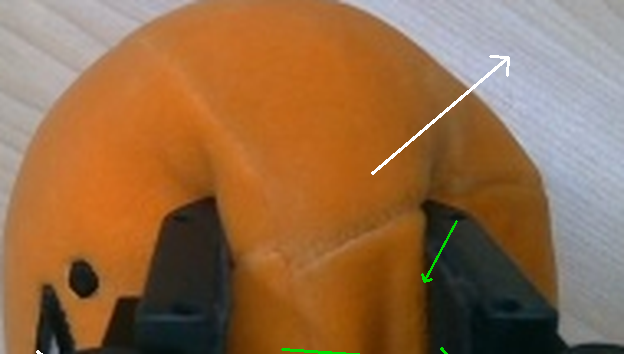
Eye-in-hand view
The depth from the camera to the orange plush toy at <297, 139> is 9.0 cm.
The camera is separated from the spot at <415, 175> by 9.4 cm.
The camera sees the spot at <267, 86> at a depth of 9.5 cm.
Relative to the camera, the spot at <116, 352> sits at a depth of 7.0 cm.
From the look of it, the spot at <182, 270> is 7.9 cm from the camera.
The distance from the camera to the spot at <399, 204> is 9.0 cm.
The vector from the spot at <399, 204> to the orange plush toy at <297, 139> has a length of 1.5 cm.
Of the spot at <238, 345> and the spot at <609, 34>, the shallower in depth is the spot at <238, 345>.
